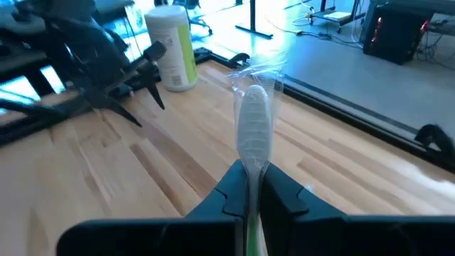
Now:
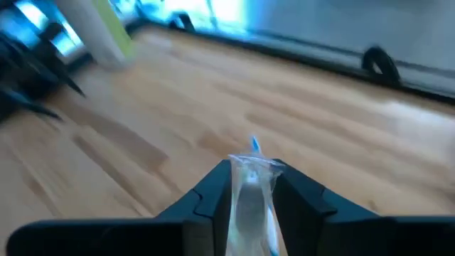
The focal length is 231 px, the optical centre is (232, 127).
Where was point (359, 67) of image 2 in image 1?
[412, 138]
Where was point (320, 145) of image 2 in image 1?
[371, 208]
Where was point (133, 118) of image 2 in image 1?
[189, 140]
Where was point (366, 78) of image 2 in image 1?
[422, 154]
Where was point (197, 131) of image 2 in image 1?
hidden
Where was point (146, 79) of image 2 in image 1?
[204, 107]
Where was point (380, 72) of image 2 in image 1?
[438, 148]
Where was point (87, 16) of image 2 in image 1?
[169, 44]
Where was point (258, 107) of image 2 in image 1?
[310, 157]
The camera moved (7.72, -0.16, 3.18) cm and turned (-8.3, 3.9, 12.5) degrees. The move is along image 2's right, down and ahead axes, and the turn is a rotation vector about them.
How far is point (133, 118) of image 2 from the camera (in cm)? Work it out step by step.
Same point in image 1: (189, 140)
Lens distortion: small
Without the rotation = (189, 140) rotated by (8.3, -3.9, -12.5) degrees = (173, 118)
Shift in x = 173 - 133 = 40 px
Pixels from centre = 173 - 232 = -59 px
Depth = (focal length * move right - pixels from centre * move ahead) / shift = (231 * 7.72 - (-59) * 3.18) / 40 = (1783.32 - (-187.62)) / 40 = 1970.94 / 40 = 49.3 cm
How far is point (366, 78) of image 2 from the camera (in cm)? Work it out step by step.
Same point in image 1: (422, 154)
Lens distortion: small
Without the rotation = (422, 154) rotated by (8.3, -3.9, -12.5) degrees = (396, 82)
Shift in x = 396 - 366 = 30 px
Pixels from centre = 396 - 232 = 164 px
Depth = (focal length * move right - pixels from centre * move ahead) / shift = (231 * 7.72 - 164 * 3.18) / 30 = (1783.32 - 521.52) / 30 = 1261.8 / 30 = 42.1 cm
